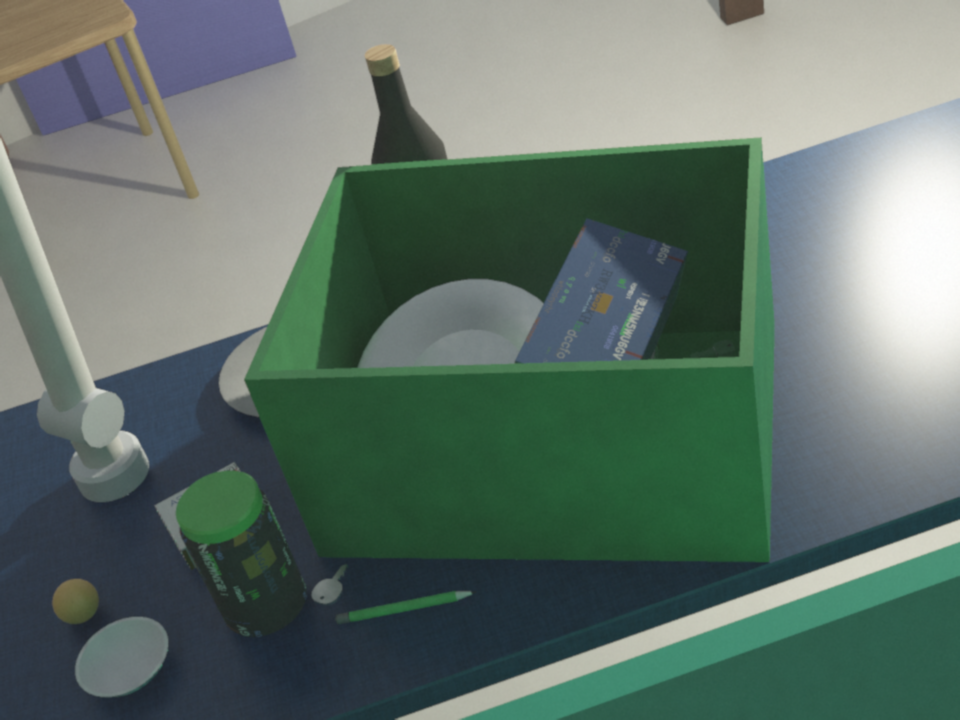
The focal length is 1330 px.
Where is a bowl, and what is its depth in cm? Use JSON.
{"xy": [122, 657], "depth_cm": 115.8}
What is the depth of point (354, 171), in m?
1.27
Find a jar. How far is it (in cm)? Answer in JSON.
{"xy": [241, 553], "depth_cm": 107.8}
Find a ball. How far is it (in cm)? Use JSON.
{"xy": [75, 601], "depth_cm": 117.8}
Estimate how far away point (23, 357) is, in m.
2.77
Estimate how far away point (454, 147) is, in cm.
305.7
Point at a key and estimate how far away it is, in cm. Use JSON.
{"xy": [329, 589], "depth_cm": 117.1}
